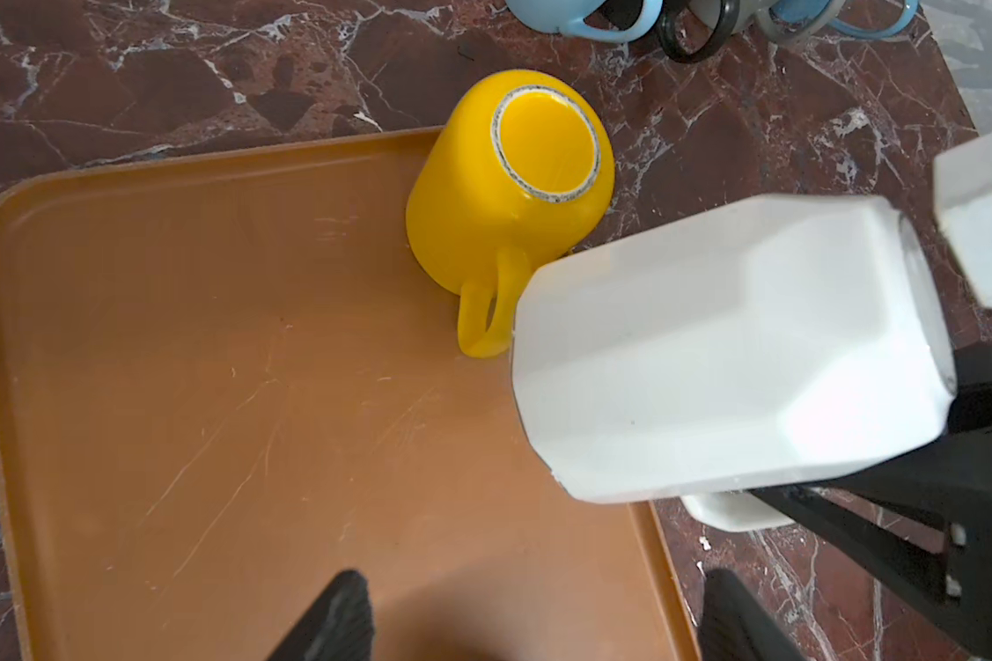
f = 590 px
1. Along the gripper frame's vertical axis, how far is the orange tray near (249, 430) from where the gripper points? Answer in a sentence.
The up/down move of the end effector in its own frame that lines it up with the orange tray near (249, 430) is 0.095m down.
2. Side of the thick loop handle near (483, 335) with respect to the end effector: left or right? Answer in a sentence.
For alignment with the thick loop handle near (483, 335), the direction of travel is left.
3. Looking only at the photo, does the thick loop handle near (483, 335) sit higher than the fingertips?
Yes.
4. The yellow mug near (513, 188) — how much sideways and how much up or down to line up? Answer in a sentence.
In the plane perpendicular to the gripper's axis, the tool must move to align with the yellow mug near (513, 188) by 0.007m left and 0.004m up.
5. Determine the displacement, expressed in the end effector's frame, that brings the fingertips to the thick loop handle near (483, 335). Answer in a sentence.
The TCP reaches the thick loop handle near (483, 335) after a tool-frame translation of 0.022m left, 0.064m down and 0.173m forward.
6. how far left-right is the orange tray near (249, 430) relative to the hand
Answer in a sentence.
Seen from the wrist camera, the orange tray near (249, 430) is offset from the fingertips by 0.128m left.
